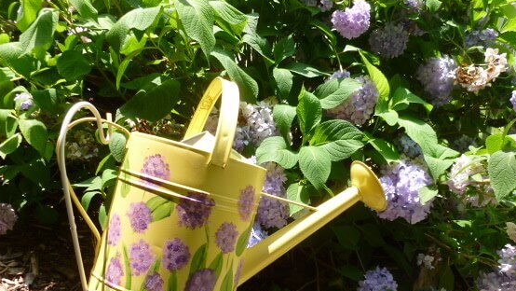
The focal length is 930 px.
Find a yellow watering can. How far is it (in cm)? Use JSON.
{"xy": [195, 221], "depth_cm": 130.5}
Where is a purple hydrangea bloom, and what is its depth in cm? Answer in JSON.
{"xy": [272, 205], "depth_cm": 172.7}
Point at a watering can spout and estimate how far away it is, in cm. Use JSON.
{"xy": [315, 221], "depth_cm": 149.4}
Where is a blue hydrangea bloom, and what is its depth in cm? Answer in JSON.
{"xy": [405, 192], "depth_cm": 172.6}
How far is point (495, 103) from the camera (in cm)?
205.5
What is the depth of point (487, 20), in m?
2.03
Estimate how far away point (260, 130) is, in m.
1.75
